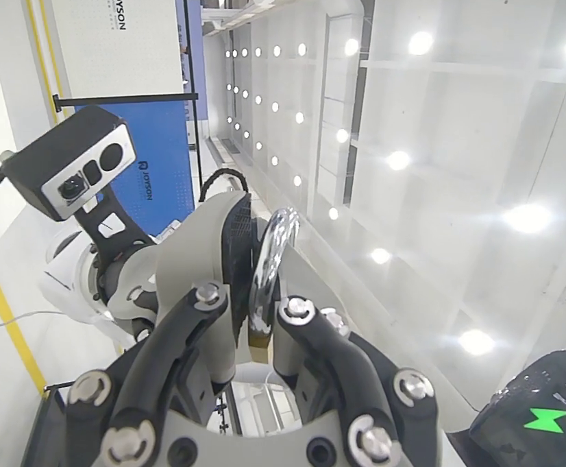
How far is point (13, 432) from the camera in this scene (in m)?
1.48

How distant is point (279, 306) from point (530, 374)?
0.59m

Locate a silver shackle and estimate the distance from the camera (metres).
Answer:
(275, 249), 0.116 metres

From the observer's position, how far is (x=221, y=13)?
21.424ft

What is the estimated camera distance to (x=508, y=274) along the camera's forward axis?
4277 mm

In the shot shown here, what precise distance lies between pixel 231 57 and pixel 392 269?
5.99 m

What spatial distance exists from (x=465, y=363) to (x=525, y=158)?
2.90m

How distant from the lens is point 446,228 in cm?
477.1

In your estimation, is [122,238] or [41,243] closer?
[122,238]

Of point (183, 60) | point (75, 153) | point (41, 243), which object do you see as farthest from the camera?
point (183, 60)

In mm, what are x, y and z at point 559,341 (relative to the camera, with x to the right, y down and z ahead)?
(3288, 1281, 3941)

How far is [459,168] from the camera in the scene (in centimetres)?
450.5

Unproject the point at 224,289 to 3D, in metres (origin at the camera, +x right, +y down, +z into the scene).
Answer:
(-0.017, 0.016, 0.095)

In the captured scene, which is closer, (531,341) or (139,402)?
(139,402)

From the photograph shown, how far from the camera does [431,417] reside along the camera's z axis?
7.2 cm

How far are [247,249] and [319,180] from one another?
22.684ft

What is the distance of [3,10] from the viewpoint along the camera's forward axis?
1.68 m

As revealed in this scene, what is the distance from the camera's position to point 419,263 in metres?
5.10
